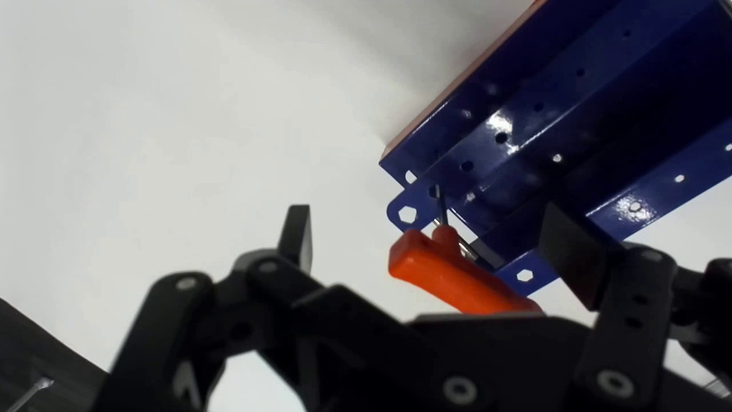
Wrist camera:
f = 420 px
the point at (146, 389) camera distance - 7.3 cm
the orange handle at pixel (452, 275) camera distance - 20.2 cm
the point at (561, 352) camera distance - 7.4 cm
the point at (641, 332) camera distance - 8.2 cm
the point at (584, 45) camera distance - 19.4 cm
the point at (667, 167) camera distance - 19.9 cm
